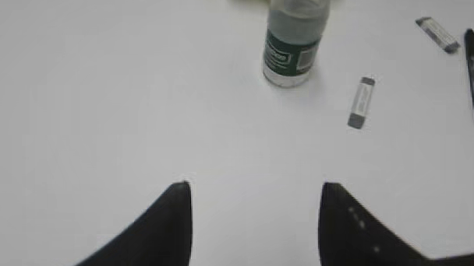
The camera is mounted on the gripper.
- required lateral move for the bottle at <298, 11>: Right.
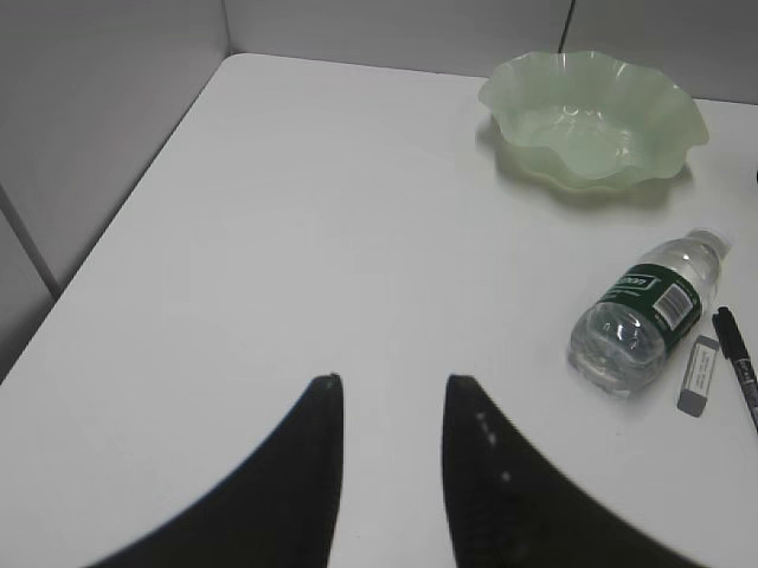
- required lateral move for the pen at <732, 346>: Right.
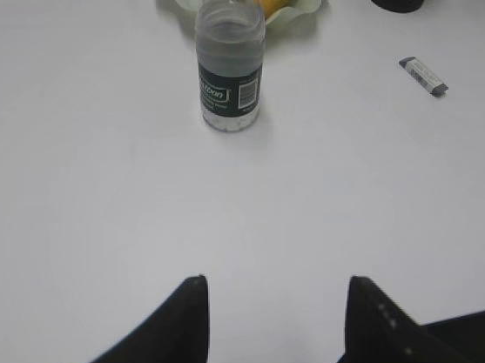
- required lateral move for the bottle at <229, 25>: Left.
